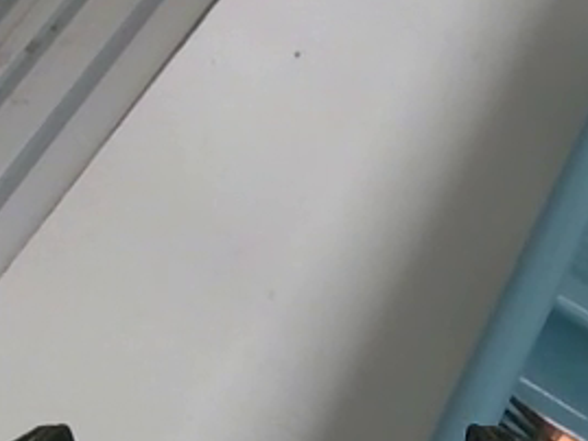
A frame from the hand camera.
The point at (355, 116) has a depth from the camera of 43.9 cm.
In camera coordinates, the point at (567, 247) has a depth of 33.3 cm.
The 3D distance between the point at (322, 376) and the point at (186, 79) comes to 15.7 cm.
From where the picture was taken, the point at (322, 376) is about 38.5 cm away.
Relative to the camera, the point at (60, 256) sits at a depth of 38.1 cm.
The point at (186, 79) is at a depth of 42.6 cm.
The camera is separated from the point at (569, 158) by 35.1 cm.
